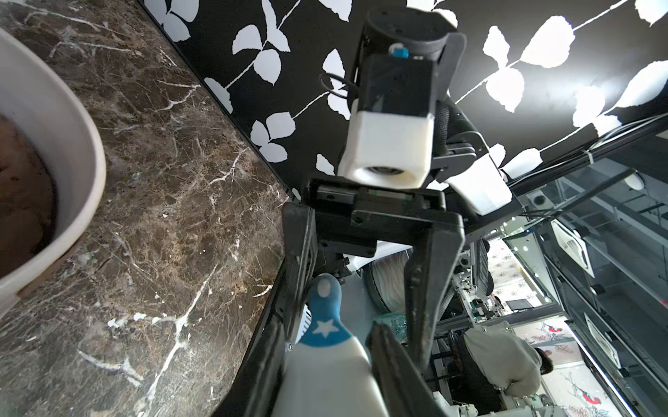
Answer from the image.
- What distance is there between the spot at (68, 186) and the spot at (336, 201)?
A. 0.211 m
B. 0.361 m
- A.
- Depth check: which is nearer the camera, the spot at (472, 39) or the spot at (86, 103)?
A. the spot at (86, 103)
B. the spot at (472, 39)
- A.
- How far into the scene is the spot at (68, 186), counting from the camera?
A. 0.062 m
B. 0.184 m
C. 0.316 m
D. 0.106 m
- B.
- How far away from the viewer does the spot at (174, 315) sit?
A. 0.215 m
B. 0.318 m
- B.
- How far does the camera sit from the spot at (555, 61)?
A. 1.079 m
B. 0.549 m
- B.
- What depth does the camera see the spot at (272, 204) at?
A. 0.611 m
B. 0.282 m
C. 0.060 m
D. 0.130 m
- A.
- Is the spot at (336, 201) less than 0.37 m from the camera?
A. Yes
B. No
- A.
